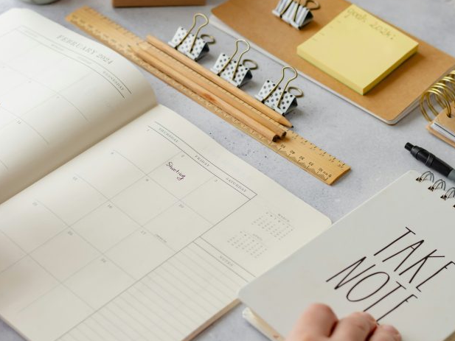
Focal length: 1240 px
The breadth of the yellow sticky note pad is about 7cm.
